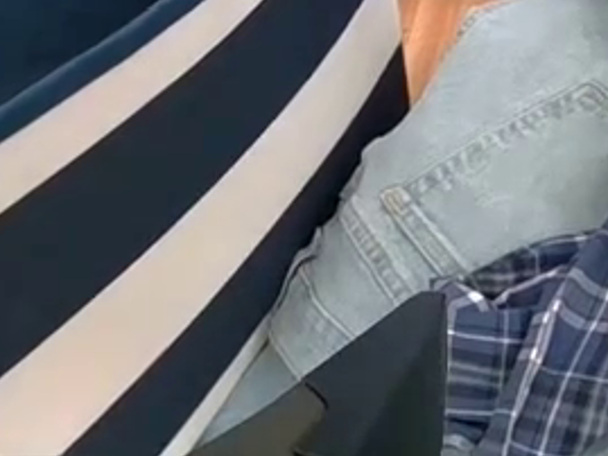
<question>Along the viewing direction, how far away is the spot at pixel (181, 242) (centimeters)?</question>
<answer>37.9 centimeters</answer>
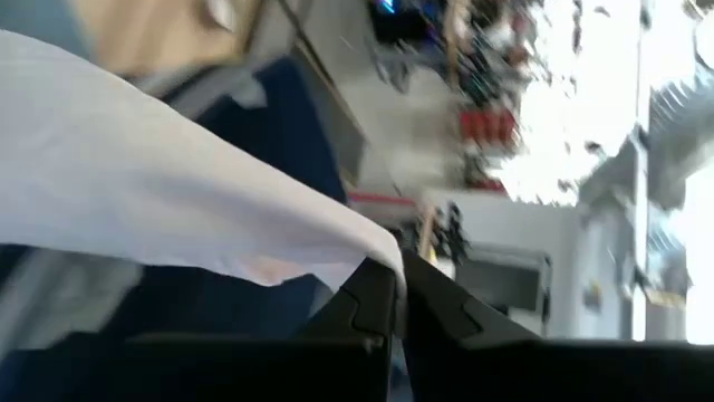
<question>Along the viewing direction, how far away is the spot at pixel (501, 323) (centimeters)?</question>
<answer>6.1 centimeters</answer>
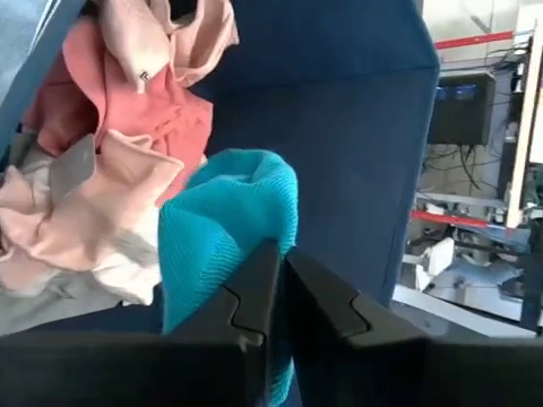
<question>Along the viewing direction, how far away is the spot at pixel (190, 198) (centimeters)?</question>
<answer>11.0 centimeters</answer>
